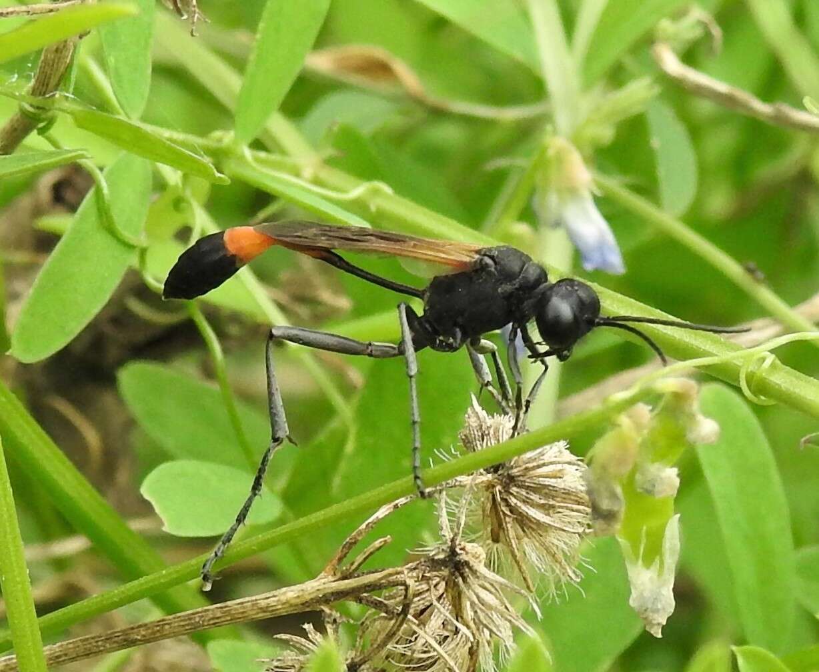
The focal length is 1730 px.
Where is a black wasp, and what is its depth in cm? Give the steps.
Pixel: (441, 323)
Endpoints: (163, 295), (732, 331)
Apparent size = √((732 - 163)² + (331 - 295)²) = 570 px
Physical size ≈ 2.6 cm
Depth = focal length · physical size / apparent size = 1730 · 2.6 / 570 = 7.9 cm
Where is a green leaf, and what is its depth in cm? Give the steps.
Pixel: (751, 519)
Endpoints: (721, 387), (778, 649)
Apparent size = √((778 - 721)² + (649 - 387)²) = 268 px
Physical size ≈ 1.1 cm
Depth = focal length · physical size / apparent size = 1730 · 1.1 / 268 = 7.1 cm
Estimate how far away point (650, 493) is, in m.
0.060
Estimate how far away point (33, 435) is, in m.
0.072
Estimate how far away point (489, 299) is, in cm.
8.2
